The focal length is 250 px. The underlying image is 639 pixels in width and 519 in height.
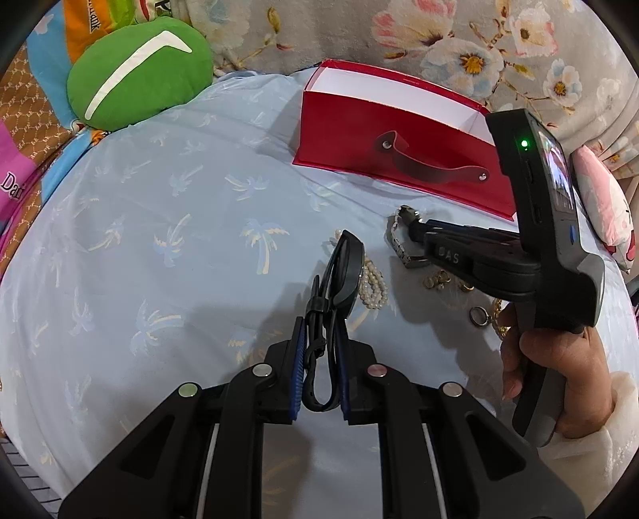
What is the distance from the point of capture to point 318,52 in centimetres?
42.5

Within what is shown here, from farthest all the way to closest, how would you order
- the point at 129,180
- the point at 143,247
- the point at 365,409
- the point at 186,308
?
1. the point at 129,180
2. the point at 143,247
3. the point at 186,308
4. the point at 365,409

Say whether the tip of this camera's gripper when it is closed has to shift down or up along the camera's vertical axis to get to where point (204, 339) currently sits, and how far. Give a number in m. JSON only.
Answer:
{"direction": "down", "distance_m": 0.022}

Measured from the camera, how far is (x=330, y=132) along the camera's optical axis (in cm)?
23.8

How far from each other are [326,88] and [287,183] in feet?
0.922

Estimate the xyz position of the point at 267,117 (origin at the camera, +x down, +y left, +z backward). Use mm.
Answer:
(-230, 84, -345)

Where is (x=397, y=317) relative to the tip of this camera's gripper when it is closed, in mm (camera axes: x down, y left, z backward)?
(10, -61, -49)

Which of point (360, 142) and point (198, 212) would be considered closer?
point (198, 212)

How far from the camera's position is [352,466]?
0.115 m

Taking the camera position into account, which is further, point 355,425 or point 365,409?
point 355,425

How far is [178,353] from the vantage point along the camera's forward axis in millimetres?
144

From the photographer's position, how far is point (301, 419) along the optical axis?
0.132m

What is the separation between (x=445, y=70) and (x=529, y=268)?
0.614m

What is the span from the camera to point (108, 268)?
169mm

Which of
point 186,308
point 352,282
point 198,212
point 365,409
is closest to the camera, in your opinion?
point 365,409

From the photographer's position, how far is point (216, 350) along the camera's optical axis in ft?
0.494

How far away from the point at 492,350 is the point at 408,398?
174 millimetres

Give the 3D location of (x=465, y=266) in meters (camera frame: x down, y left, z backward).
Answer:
(0.004, -0.079, -0.117)

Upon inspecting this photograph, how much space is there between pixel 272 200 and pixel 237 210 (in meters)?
0.037

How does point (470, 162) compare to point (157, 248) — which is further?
point (470, 162)

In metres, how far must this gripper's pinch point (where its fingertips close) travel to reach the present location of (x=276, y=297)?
0.058

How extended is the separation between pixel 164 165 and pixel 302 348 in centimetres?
30.4

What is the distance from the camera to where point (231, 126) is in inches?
12.55

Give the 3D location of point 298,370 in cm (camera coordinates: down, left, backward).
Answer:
(3.7, 0.7, -7.6)

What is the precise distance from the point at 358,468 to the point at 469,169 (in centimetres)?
30.3

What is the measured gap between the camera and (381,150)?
245 mm

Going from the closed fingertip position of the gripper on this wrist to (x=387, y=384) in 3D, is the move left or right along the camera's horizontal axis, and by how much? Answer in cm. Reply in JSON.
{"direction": "right", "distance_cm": 2.0}
